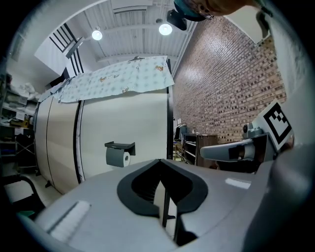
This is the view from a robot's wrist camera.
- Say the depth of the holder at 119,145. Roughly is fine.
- ~396 mm
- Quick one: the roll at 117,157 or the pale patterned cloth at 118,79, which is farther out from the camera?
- the pale patterned cloth
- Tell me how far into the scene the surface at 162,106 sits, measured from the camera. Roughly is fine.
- ~508 mm
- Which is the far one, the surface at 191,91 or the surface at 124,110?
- the surface at 191,91
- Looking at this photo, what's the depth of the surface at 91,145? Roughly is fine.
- ~528 mm
